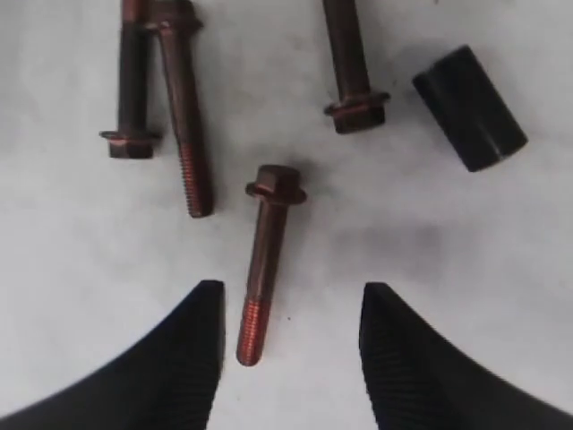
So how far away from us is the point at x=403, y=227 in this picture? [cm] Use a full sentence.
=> The picture puts the point at x=403, y=227 at a depth of 14.6 centimetres.
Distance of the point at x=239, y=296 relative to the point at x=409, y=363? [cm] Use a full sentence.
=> The real-world distance between the point at x=409, y=363 and the point at x=239, y=296 is approximately 9.3 centimetres.
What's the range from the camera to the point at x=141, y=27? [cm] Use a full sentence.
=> The picture puts the point at x=141, y=27 at a depth of 14.9 centimetres.
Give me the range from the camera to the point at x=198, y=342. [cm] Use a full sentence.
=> Seen from the camera, the point at x=198, y=342 lies at a depth of 9.2 centimetres.
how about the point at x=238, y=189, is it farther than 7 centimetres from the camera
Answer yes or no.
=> Yes.
